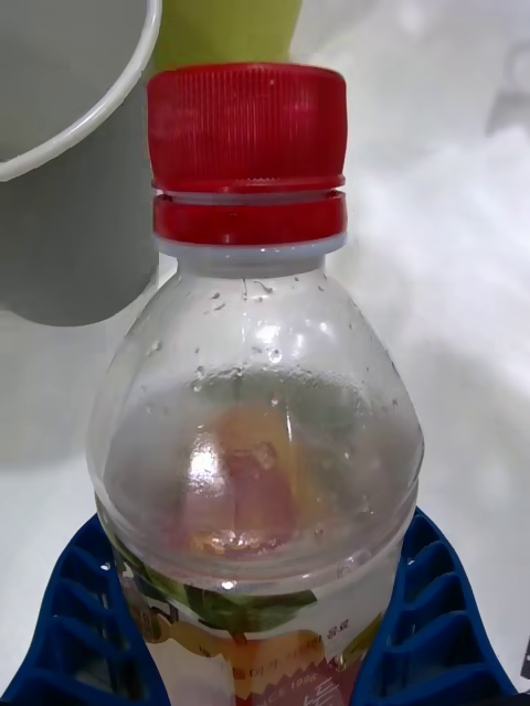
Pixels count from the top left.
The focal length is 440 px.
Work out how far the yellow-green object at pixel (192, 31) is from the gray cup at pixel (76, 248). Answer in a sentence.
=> Between the yellow-green object at pixel (192, 31) and the gray cup at pixel (76, 248), the distance is 24.4 cm.
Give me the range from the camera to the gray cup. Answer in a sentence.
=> The gray cup has a depth from the camera of 25.1 cm.
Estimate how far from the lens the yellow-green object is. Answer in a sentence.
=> The estimated depth of the yellow-green object from the camera is 36.2 cm.
